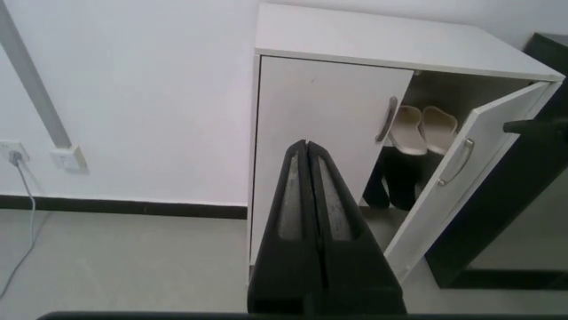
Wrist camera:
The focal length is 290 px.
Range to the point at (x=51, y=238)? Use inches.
about 39.3 inches
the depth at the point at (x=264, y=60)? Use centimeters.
about 42.3 centimeters
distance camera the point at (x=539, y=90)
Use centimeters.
about 49.2 centimeters
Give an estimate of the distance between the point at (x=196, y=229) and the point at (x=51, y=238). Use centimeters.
about 48.8 centimeters
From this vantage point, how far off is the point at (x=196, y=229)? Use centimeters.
about 107.2 centimeters
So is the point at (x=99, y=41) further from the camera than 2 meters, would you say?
no
